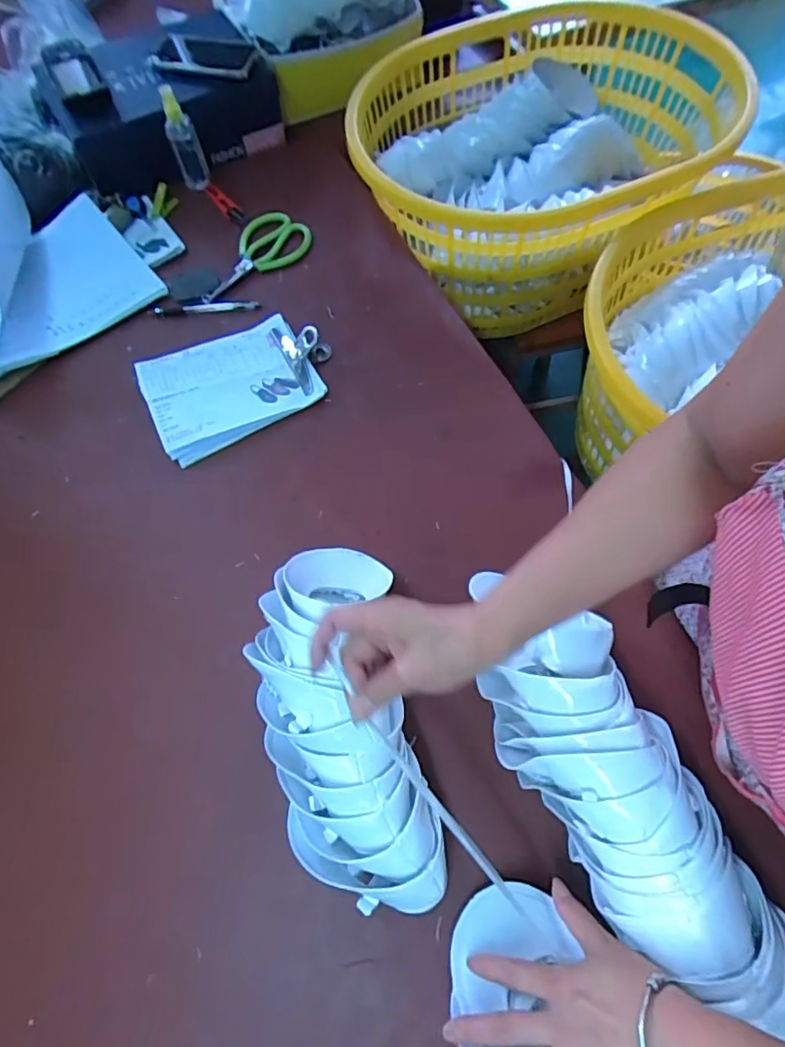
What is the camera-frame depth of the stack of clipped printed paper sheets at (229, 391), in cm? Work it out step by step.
Opposite edges: (139, 391), (314, 330)
Actual size across the line of sight ~ 24.2 cm
Size in pixels = sqrt((314 - 139)**2 + (391 - 330)**2) = 185 px
Focal length ~ 550 px
Distance = focal length * actual size / size in pixels = 550 * 24.2 / 185 = 71.9 cm
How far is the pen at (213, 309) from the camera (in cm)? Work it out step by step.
Opposite edges: (152, 312), (260, 305)
Actual size across the line of sight ~ 15.7 cm
Size in pixels = sqrt((260 - 152)**2 + (312 - 305)**2) = 108 px
Distance = focal length * actual size / size in pixels = 550 * 15.7 / 108 = 80.0 cm
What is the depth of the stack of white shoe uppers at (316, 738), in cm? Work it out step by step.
Opposite edges: (302, 552), (373, 914)
Actual size across the line of sight ~ 35.1 cm
Size in pixels = sqrt((373 - 302)**2 + (914 - 552)**2) = 369 px
Distance = focal length * actual size / size in pixels = 550 * 35.1 / 369 = 52.3 cm
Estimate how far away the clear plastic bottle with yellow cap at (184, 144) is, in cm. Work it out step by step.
Opposite edges: (162, 85), (204, 190)
Actual size across the line of sight ~ 17.5 cm
Size in pixels = sqrt((204 - 162)**2 + (190 - 85)**2) = 113 px
Distance = focal length * actual size / size in pixels = 550 * 17.5 / 113 = 85.2 cm
